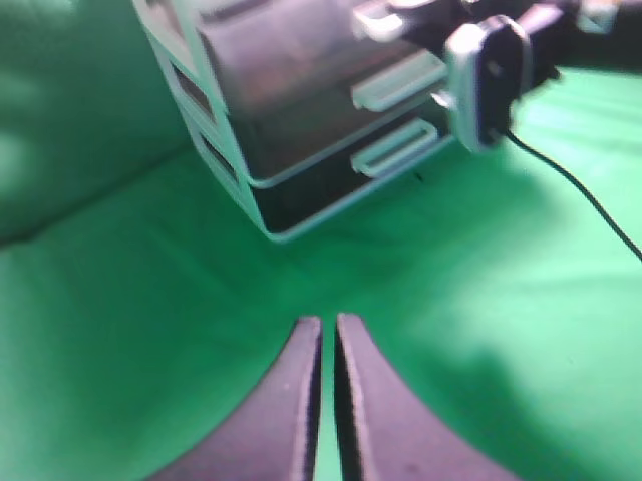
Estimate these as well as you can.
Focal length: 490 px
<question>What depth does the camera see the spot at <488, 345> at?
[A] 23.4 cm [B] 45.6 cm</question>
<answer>[B] 45.6 cm</answer>
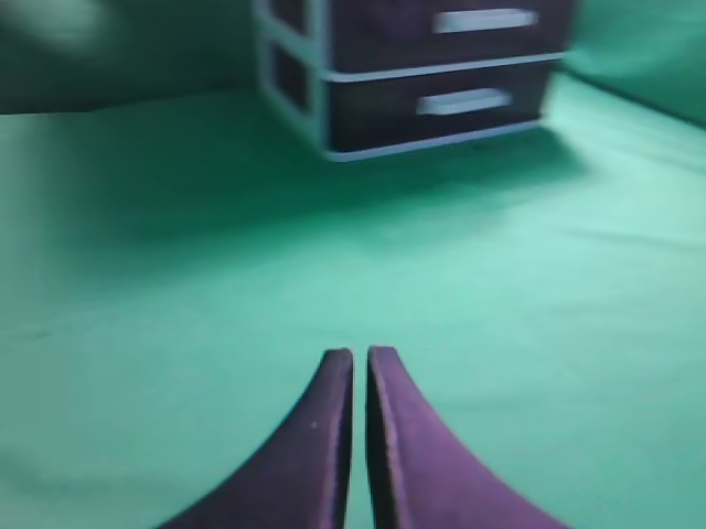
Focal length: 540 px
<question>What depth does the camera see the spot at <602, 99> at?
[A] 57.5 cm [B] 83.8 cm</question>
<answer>[B] 83.8 cm</answer>
